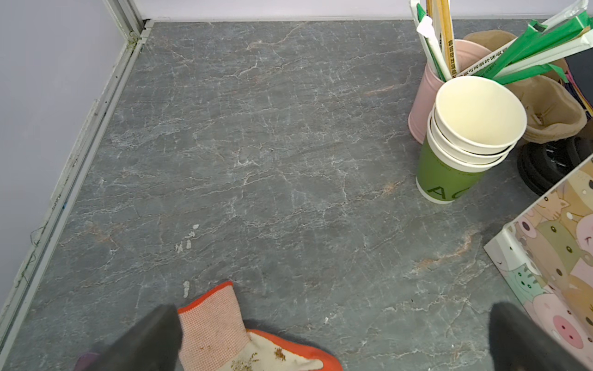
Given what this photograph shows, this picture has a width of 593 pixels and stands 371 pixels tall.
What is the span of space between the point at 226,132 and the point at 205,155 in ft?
0.15

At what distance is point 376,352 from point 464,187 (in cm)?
19.7

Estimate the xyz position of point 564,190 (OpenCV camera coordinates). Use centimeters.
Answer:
(22.1, 0.4, 23.9)

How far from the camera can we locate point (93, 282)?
39.3 centimetres

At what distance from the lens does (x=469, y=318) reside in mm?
341

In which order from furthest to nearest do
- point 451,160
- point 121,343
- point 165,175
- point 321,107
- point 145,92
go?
1. point 145,92
2. point 321,107
3. point 165,175
4. point 451,160
5. point 121,343

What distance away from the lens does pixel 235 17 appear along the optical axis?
2.017 ft

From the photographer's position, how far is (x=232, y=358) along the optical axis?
0.33m

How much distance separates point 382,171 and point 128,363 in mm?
389

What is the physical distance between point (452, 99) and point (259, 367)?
12.57 inches

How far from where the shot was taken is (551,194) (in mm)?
255

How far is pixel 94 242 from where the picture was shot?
415mm

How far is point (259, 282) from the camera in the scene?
1.236 feet

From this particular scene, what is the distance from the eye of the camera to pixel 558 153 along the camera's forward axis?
38.3 cm

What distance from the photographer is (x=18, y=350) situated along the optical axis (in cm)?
36.8

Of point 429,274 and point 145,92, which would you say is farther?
point 145,92

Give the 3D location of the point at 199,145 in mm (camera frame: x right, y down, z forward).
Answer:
(-140, -58, 472)

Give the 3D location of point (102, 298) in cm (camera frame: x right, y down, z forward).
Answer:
(-21.2, 11.3, 38.4)

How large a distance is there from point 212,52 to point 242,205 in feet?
0.99

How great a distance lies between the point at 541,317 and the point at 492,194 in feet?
0.47

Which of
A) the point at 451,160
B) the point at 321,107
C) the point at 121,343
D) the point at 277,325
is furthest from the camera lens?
the point at 321,107

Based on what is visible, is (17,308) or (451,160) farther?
(17,308)

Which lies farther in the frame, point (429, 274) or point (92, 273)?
point (92, 273)
